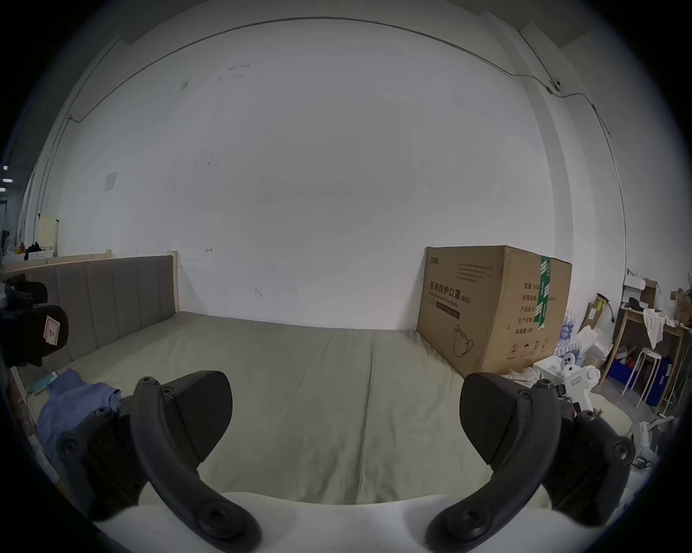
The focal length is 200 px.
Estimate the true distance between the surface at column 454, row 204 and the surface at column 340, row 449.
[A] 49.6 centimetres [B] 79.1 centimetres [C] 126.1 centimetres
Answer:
C
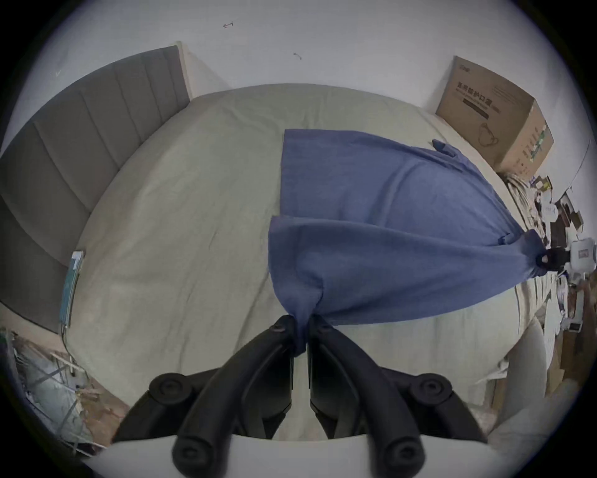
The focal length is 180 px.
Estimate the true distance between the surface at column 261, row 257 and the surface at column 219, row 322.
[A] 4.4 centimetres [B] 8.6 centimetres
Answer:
B
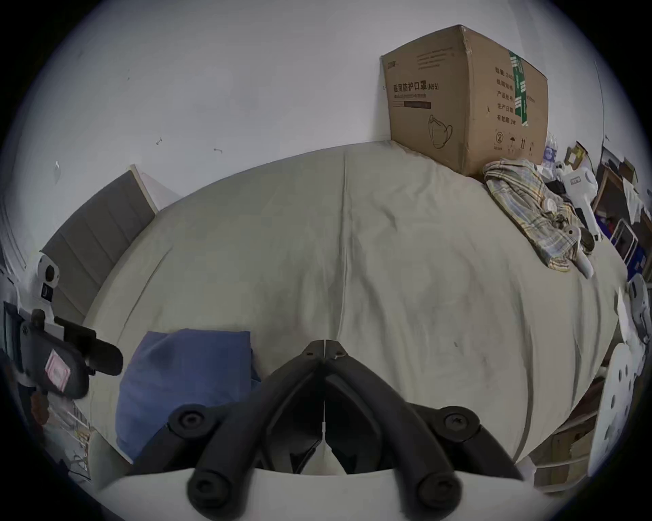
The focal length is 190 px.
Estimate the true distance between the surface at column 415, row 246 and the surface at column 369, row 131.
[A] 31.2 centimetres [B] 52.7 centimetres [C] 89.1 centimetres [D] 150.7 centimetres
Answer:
C
